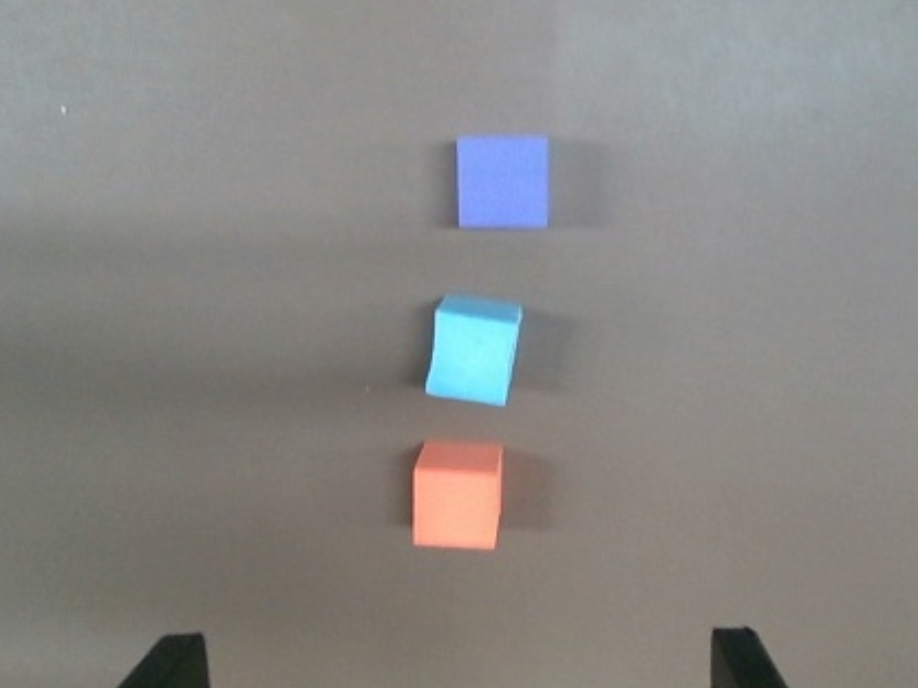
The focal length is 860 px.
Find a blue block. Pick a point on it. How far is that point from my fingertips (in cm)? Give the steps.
Where the fingertips would meet: pixel (461, 644), depth ≈ 16.4 cm
Blue block: pixel (475, 329), depth ≈ 60.8 cm
Forward = object depth - fingertip depth = 60.8 - 16.4 = 44.4 cm
Right of the fingertips ≈ -1.9 cm
Down from the fingertips ≈ -6.3 cm
Straight-line distance = √(forward² + right² + down²) = √(44.4² + (-1.9)² + (-6.3)²) = 44.9 cm
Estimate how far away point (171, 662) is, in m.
0.136
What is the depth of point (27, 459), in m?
0.714
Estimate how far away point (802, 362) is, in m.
0.646
